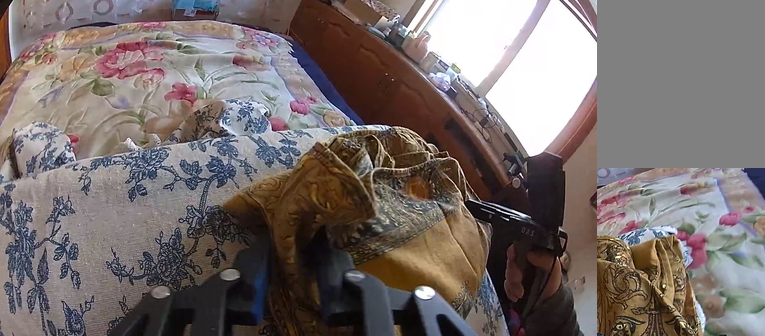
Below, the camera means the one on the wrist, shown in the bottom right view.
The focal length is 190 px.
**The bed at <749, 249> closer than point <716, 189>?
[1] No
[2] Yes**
2

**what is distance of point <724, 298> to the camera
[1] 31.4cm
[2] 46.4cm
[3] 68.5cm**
2

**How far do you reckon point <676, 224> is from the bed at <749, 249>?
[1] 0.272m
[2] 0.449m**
1

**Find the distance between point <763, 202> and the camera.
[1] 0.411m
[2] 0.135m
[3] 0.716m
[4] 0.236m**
3

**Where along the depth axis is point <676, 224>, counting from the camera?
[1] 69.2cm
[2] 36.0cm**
1

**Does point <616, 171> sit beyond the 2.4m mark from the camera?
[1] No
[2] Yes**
1

